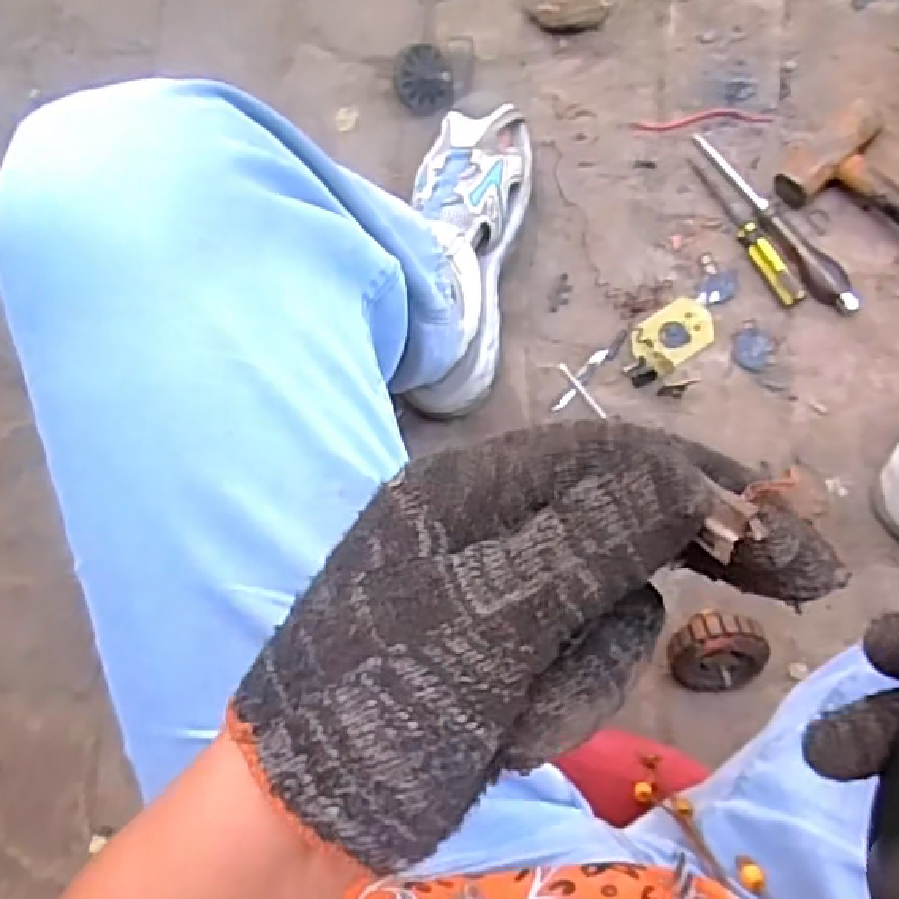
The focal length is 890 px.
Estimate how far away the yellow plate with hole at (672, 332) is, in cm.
78.5
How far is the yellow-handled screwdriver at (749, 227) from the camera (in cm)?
79.0
